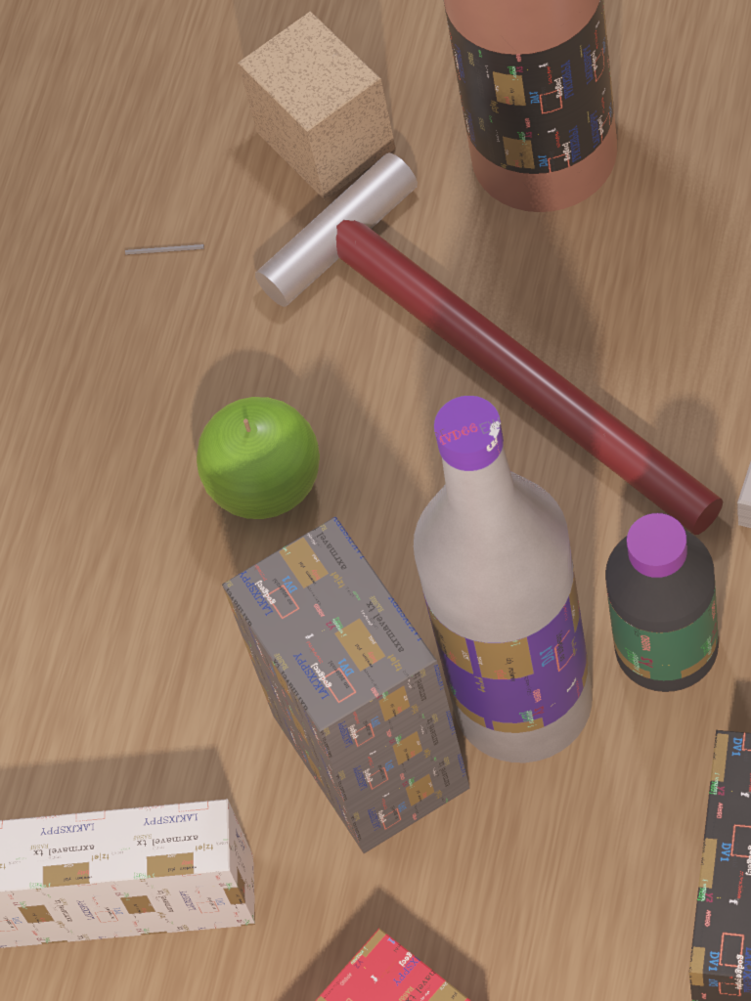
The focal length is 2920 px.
<question>If I'm looking through this camera, how far away is the box at <317, 105>, in feet? No need to be exact.</question>
<answer>~6 ft</answer>
<question>If I'm looking through this camera, how far away is point <574, 540>, in feet? No need to be exact.</question>
<answer>~5 ft</answer>
<question>If I'm looking through this camera, how far away is the hammer at <475, 336>, in feet? No need to be exact.</question>
<answer>~5 ft</answer>
<question>If I'm looking through this camera, how far away is point <639, 665>, in feet? No need to be exact.</question>
<answer>~5 ft</answer>
